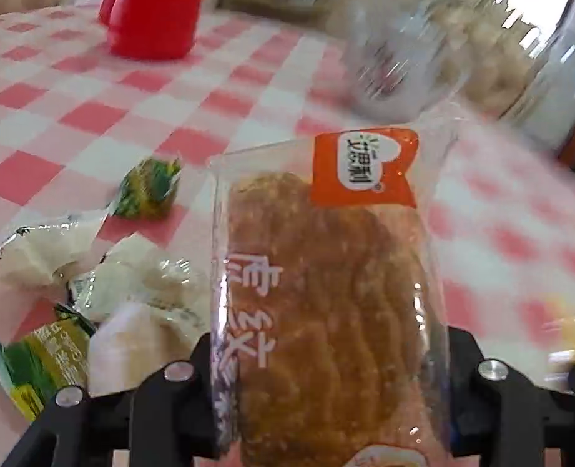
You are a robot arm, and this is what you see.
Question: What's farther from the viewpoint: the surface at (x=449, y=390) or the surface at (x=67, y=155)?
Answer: The surface at (x=67, y=155)

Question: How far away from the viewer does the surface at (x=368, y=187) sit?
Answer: 9.1cm

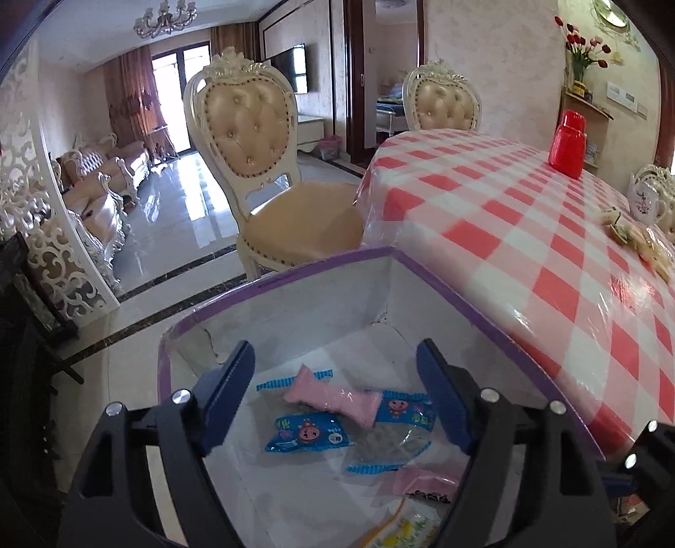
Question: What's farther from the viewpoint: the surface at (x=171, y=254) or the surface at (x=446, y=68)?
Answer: The surface at (x=171, y=254)

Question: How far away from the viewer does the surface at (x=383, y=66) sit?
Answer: 226.3cm

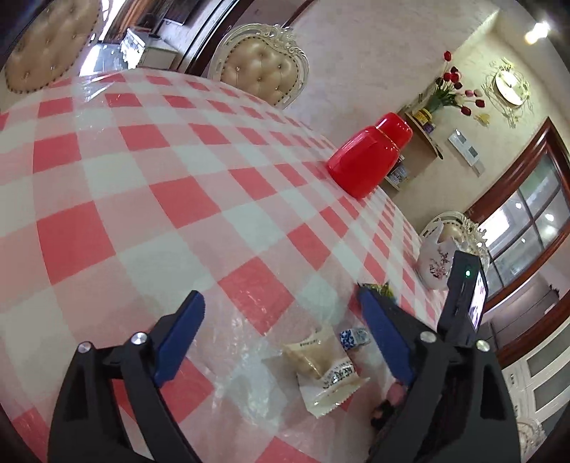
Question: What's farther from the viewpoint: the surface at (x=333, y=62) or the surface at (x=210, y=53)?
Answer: The surface at (x=210, y=53)

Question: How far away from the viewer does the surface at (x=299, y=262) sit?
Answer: 24.2cm

